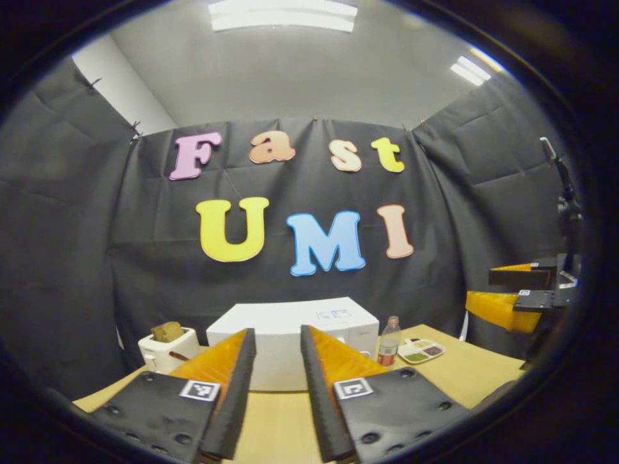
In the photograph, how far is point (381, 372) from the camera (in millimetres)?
71

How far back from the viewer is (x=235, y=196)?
99.6 centimetres

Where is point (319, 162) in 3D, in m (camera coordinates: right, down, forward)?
(0.068, -0.456, 1.128)

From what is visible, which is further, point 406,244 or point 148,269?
point 406,244

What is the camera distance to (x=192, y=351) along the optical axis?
0.547 m

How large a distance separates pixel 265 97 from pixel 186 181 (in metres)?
1.942

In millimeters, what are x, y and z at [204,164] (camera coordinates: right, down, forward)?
(-597, -453, 1023)

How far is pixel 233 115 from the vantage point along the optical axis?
2312 mm

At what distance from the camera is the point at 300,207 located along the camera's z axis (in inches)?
40.49

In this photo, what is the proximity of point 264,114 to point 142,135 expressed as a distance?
1.784 metres

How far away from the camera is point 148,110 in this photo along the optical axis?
1.538 meters

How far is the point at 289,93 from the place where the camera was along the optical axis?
1.970m

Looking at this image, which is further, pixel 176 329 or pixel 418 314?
pixel 418 314

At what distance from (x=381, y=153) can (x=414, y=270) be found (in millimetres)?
843

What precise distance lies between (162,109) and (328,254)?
3082 mm

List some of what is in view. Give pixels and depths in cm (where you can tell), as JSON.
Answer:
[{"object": "white toaster", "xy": [167, 348], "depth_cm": 40.8}, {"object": "plastic bottle", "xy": [389, 341], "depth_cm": 50.3}, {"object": "white microwave oven", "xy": [293, 335], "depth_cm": 43.0}, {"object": "wooden table", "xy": [463, 374]}]

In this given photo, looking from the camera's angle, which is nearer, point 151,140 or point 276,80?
point 151,140

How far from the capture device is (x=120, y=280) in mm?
681
